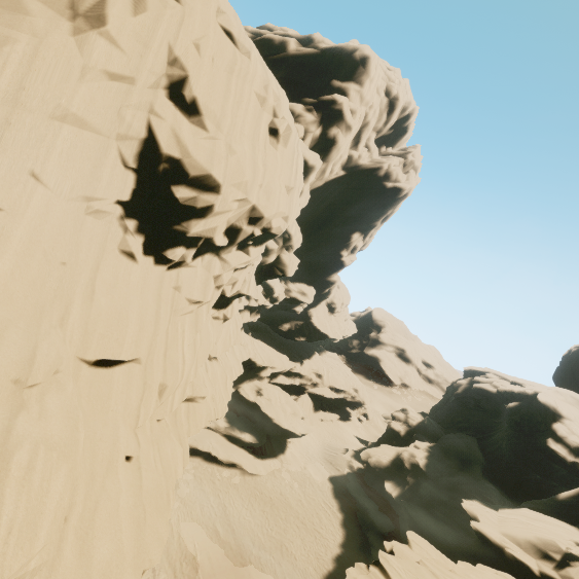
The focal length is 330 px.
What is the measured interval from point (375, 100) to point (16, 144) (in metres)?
36.6

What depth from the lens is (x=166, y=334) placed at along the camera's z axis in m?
12.3

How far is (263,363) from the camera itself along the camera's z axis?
3939 centimetres

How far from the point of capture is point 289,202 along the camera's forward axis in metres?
17.6

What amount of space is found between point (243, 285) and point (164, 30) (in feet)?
35.2

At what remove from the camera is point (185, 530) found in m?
26.0

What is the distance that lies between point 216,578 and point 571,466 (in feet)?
100

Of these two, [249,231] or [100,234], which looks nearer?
[100,234]

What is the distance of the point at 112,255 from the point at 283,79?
2742 centimetres

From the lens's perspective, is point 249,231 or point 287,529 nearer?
point 249,231

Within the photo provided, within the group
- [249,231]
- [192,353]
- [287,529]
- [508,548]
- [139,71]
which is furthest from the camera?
[287,529]

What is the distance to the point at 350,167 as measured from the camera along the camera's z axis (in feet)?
126

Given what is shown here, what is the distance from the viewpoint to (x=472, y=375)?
169 ft

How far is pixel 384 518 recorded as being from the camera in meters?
32.2

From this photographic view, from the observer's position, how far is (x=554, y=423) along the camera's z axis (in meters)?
31.4

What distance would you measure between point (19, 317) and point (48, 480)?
11.7ft

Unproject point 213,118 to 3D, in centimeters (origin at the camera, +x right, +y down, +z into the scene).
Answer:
(-302, -672, 1298)

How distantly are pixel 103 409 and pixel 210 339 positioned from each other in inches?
283

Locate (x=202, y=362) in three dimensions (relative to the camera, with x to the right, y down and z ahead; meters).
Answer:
(-4.02, 3.34, 14.87)

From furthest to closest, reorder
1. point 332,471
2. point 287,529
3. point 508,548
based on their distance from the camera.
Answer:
1. point 332,471
2. point 287,529
3. point 508,548

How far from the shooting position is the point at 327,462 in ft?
133

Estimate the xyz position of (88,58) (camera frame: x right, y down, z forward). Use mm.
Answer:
(-5413, -6225, 8785)
